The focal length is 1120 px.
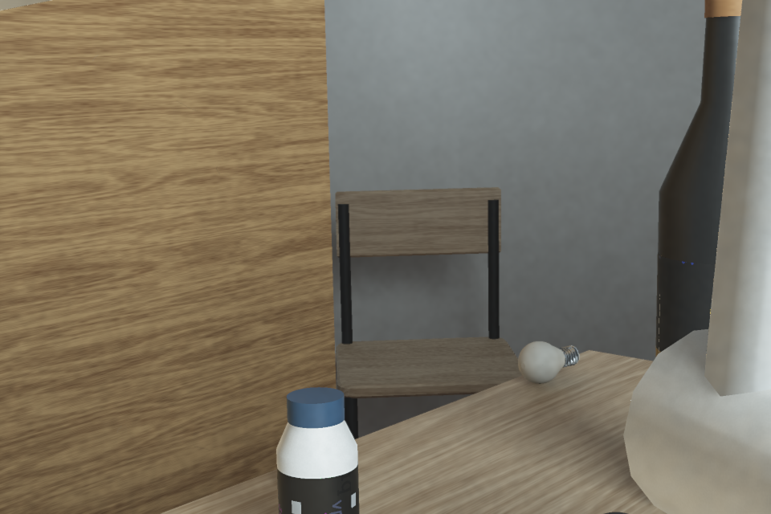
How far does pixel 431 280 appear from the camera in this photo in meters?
3.458

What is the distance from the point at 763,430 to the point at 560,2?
10.183 feet

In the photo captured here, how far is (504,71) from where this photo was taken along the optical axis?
336.3 centimetres

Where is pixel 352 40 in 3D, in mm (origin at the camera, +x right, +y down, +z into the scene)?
(-99, -645, 3323)

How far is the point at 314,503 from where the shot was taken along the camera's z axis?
57.0cm

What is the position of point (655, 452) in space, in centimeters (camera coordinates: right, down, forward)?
(10.1, 7.3, 41.7)

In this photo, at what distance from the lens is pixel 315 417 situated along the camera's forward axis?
56.9 cm

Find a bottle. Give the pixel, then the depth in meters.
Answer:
(317, 455), 0.568 meters

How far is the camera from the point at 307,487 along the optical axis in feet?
1.868

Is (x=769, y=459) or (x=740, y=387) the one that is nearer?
(x=769, y=459)

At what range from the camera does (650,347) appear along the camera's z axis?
3532mm

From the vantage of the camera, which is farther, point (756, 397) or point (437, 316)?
point (437, 316)

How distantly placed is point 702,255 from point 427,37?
2797 mm

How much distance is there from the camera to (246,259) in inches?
45.43

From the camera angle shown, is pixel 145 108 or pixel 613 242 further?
pixel 613 242

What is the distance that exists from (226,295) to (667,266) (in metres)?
0.598

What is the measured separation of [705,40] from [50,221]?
596mm

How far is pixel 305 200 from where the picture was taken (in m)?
1.210
